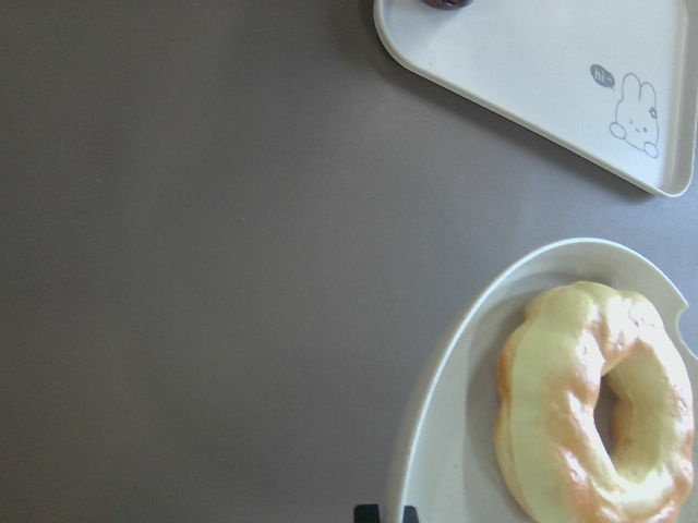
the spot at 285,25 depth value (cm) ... 28.2
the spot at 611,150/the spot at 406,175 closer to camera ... spot at 406,175
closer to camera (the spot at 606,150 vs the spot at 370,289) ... spot at 370,289
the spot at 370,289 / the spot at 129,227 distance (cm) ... 13.0
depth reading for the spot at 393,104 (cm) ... 30.9
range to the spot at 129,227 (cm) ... 23.8
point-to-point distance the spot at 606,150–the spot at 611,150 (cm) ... 0.5
